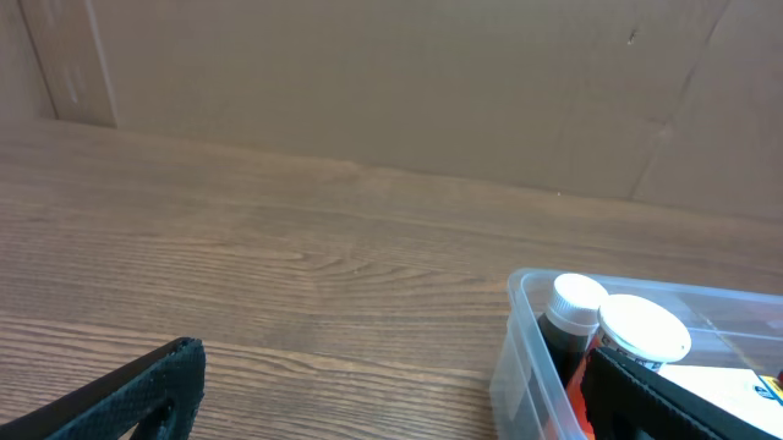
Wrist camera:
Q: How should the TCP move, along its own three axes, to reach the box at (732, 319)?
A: It's 23.3 centimeters right, 10.7 centimeters down and 14.3 centimeters forward in the gripper's frame.
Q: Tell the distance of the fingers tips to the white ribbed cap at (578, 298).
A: Close to 15.1 centimeters.
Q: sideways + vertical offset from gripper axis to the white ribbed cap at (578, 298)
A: You'd move 9.8 centimeters right and 5.7 centimeters down.
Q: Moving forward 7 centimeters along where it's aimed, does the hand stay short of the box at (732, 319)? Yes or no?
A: yes
